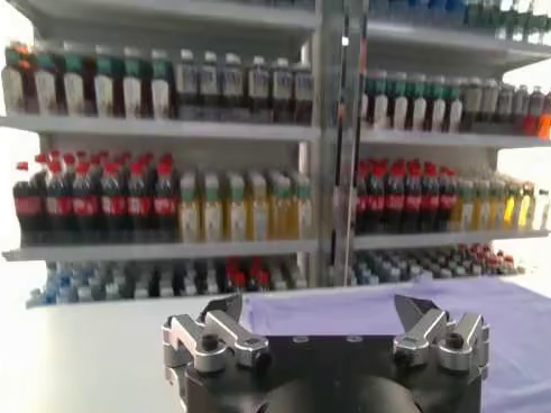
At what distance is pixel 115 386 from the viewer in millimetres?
348

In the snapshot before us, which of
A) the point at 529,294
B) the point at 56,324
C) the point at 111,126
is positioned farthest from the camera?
the point at 111,126

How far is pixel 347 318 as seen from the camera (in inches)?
18.27

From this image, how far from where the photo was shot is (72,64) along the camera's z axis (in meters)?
0.695

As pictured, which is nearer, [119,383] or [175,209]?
[119,383]

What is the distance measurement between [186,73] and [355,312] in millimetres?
522

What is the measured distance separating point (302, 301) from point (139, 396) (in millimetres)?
230

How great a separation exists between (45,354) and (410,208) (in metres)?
0.725

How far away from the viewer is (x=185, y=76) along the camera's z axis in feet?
2.303

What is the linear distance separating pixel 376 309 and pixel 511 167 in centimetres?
123.6

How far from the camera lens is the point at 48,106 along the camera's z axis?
2.307 feet

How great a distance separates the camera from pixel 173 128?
0.692 metres

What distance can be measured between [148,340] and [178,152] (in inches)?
23.62

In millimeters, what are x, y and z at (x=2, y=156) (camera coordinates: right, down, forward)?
(-779, -143, 1104)

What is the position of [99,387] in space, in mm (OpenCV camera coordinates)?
(-161, 166, 346)

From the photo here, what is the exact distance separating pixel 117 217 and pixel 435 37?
78.4 centimetres

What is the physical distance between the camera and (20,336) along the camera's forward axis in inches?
16.14

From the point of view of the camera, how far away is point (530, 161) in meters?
1.397

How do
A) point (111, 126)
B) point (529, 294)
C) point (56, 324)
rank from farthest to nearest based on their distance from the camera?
1. point (111, 126)
2. point (529, 294)
3. point (56, 324)

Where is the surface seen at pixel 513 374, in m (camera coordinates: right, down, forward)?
(0.252, 0.177, 0.368)

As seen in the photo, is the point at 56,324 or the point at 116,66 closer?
the point at 56,324

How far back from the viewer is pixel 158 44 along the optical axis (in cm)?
87.3

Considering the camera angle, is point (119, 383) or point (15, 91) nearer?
point (119, 383)
